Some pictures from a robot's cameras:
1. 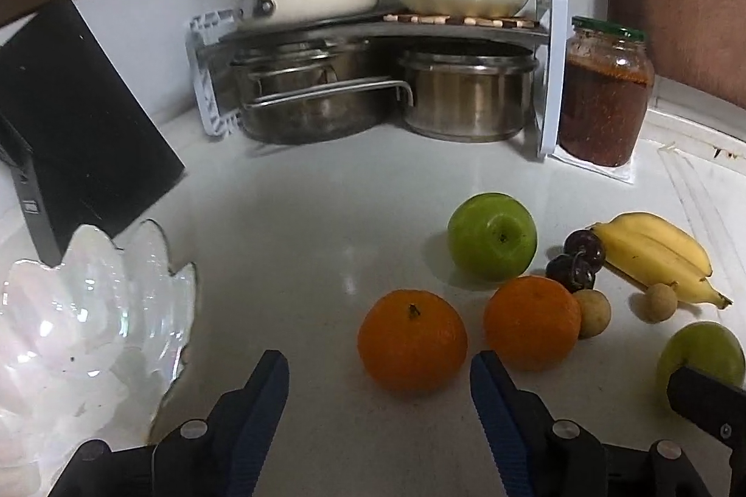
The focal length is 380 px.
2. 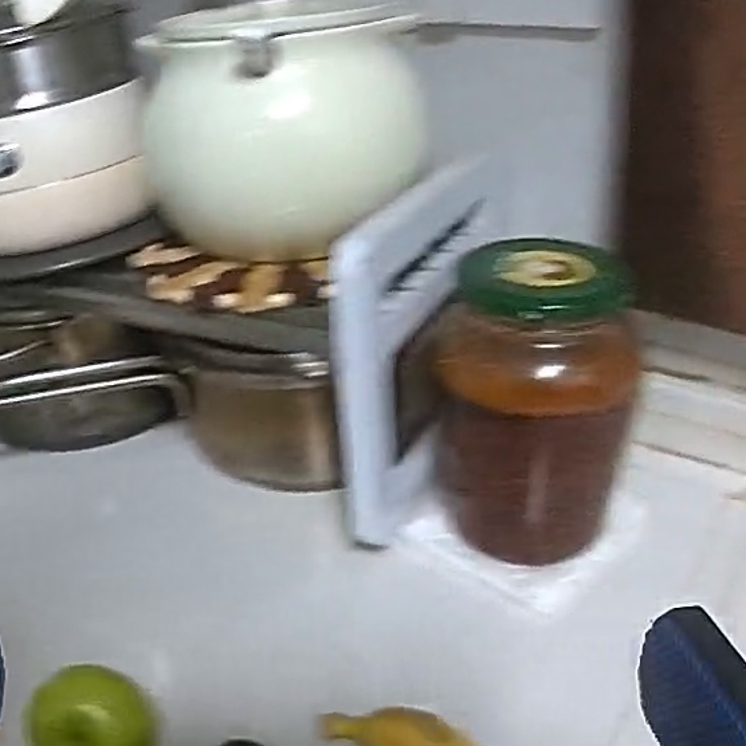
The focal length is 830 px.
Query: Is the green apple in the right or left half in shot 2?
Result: Left
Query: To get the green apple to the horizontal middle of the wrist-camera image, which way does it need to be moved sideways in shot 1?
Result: Left
